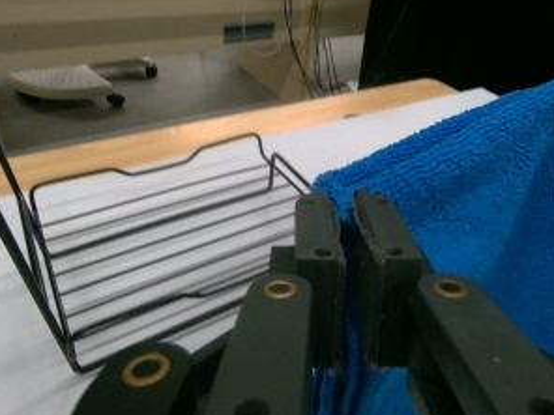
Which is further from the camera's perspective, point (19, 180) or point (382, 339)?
point (19, 180)

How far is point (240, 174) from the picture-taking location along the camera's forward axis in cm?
42.2

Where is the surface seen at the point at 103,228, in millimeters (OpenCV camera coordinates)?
(-144, 18, 347)

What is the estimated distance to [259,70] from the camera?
199.6 centimetres

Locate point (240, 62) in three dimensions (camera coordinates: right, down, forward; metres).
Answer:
(-0.191, -0.773, 2.165)

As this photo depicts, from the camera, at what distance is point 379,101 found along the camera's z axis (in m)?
0.63

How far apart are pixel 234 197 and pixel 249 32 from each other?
130.3 centimetres

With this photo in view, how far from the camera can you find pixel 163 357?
6.2cm

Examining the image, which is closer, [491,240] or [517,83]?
[491,240]

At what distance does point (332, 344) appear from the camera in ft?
0.27

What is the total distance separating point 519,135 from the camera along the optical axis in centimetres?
14.4

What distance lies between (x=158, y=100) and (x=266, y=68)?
52.4 centimetres

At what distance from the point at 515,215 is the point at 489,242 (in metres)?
0.02

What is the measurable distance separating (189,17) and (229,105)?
0.51 metres

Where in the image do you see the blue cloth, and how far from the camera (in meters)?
(472,210), 0.137 meters

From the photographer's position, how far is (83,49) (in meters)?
1.28

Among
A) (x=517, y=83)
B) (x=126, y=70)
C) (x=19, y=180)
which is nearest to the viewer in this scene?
(x=19, y=180)

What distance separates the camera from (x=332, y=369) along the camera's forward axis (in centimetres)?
8.6
